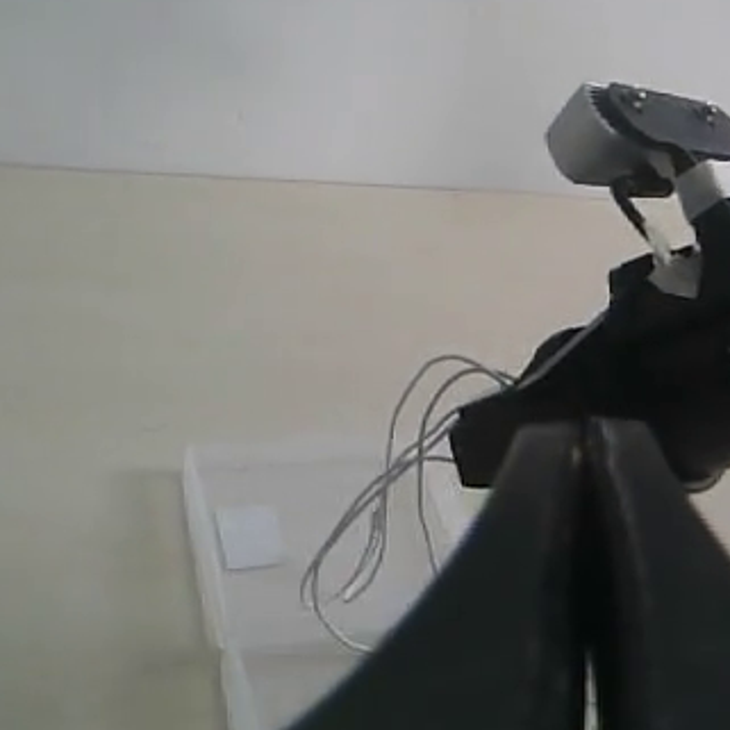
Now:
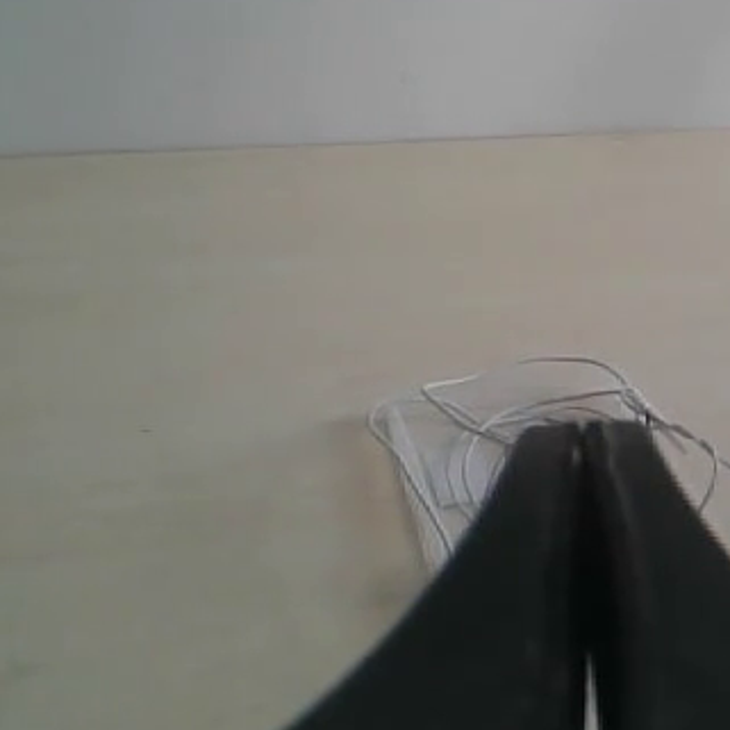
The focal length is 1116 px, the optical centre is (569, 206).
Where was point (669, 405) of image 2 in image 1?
hidden
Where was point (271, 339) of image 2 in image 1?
[67, 383]
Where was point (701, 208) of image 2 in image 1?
[528, 275]
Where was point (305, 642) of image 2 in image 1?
[68, 712]
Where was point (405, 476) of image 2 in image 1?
[195, 538]
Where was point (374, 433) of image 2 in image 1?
[167, 490]
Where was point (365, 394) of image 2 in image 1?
[162, 447]
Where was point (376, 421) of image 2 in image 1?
[170, 478]
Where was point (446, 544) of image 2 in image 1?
[231, 612]
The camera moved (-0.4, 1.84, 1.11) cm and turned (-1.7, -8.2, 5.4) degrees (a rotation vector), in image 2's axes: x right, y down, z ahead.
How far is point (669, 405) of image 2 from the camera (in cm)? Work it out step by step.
Same point in image 1: hidden, so can't triangulate
Estimated depth ≈ 52.4 cm
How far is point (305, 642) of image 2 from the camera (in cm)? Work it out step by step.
Same point in image 1: (68, 712)
Lens distortion: too large to triangulate
Estimated depth ≈ 38.9 cm
